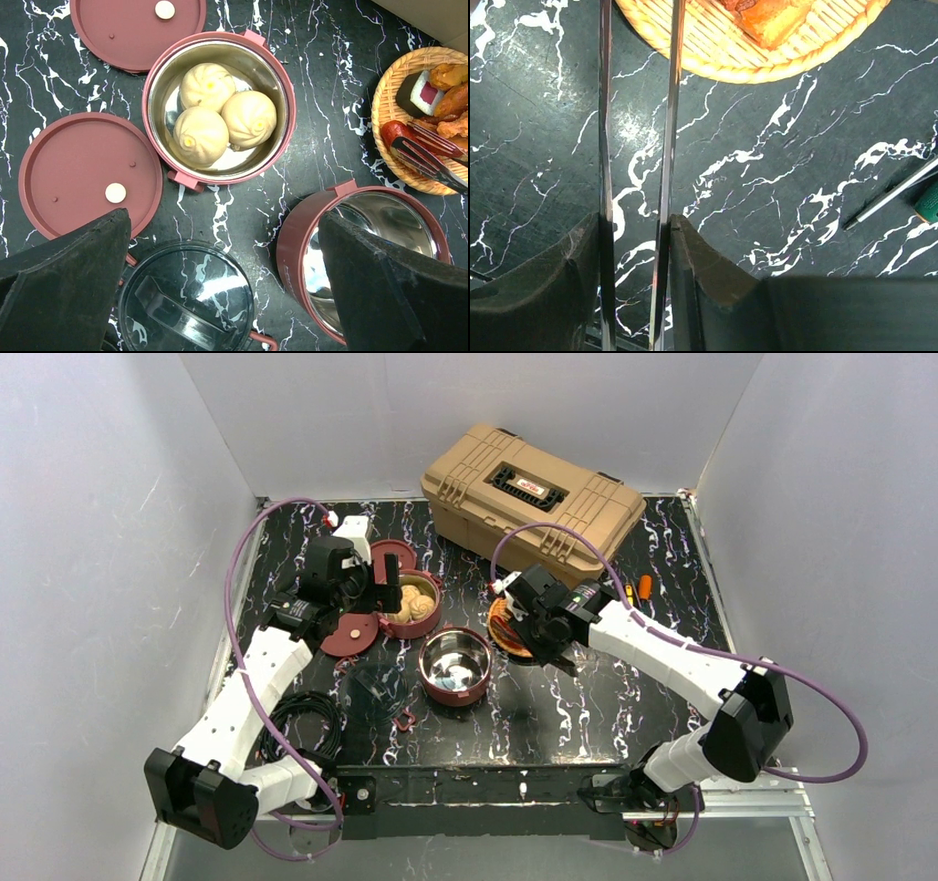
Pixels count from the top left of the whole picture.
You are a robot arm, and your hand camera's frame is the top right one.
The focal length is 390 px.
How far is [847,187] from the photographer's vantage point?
1.078 feet

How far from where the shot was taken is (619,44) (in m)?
0.228

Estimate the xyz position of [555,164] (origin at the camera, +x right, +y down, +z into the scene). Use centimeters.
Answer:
(-10.2, -0.8, 25.5)

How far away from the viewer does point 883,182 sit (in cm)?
33.5

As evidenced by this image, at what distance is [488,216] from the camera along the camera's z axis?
26.1 cm

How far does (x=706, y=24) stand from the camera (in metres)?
0.220

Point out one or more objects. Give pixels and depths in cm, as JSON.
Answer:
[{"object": "woven plate", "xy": [739, 58], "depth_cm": 23.2}]

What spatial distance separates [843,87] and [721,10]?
111mm

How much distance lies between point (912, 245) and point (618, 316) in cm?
28.1

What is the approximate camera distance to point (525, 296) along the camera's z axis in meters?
0.065

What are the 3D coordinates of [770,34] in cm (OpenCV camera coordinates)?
(3.6, -7.7, 21.7)

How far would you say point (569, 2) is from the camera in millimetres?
210

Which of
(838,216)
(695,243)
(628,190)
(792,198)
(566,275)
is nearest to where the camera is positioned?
(566,275)

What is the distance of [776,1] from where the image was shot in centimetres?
20.8

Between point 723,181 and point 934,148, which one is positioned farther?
point 934,148

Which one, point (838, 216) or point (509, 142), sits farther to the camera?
point (838, 216)

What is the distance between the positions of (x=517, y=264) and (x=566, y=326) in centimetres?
25.2

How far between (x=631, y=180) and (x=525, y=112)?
0.284ft
